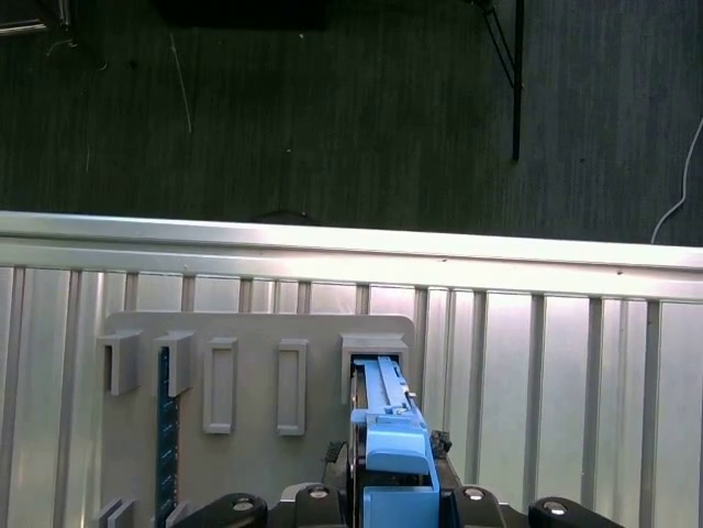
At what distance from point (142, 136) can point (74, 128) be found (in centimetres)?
18.1

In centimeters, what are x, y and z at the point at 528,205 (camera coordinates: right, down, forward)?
(45.1, -16.3, 110.3)

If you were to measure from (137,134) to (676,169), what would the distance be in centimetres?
139.2

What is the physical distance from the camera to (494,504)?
0.10m

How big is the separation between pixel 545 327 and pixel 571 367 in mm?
33

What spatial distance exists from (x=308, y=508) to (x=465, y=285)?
0.22 meters

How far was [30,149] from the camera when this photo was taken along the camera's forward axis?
1109 mm

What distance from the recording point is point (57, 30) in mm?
968

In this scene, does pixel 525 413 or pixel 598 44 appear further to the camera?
pixel 598 44

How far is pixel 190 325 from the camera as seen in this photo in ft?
0.94

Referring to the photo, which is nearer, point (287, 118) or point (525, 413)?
point (525, 413)

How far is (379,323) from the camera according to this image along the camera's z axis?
28.8 cm

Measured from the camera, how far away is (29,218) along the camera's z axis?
0.29 m

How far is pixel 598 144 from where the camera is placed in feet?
3.65

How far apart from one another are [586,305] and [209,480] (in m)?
0.28

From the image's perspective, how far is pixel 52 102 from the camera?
111.2cm

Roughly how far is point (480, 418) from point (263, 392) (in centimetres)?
14.6

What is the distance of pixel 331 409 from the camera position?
283 mm

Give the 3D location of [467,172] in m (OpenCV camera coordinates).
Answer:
(0.294, -0.246, 1.104)

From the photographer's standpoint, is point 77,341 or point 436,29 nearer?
point 77,341

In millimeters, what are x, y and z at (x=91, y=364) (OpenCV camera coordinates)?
(-176, 65, 292)
